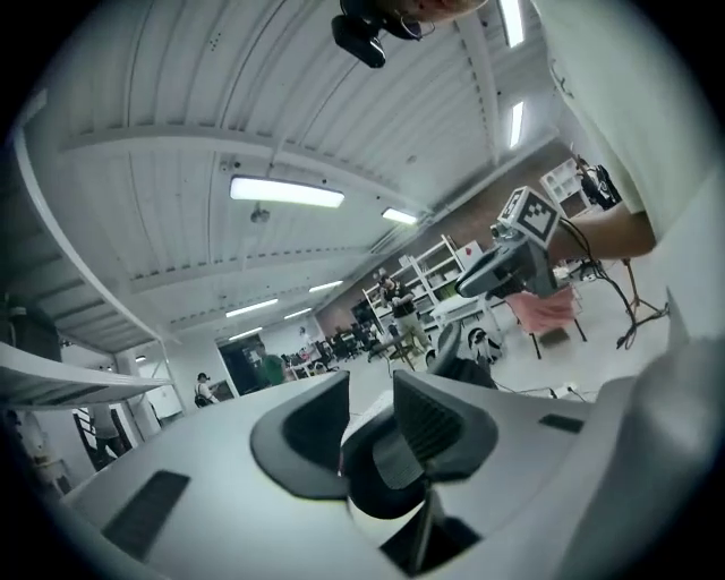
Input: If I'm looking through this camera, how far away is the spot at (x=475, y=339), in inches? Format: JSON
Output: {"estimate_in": 70.4}
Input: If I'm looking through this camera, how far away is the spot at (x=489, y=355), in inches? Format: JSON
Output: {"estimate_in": 65.3}
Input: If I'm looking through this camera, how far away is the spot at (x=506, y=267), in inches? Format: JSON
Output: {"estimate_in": 8.4}
